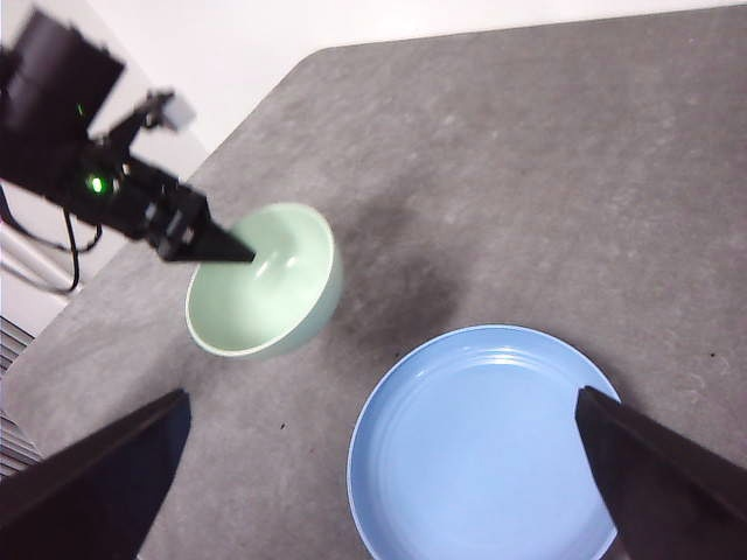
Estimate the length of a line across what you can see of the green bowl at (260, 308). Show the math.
True size: about 13.6 cm
Edge pixels: (212, 353), (326, 220)
Size in the image = sqrt((326 - 212)^2 + (353 - 220)^2) = 175 px
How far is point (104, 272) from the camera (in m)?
0.79
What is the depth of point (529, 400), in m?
0.39
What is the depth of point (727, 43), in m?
0.55
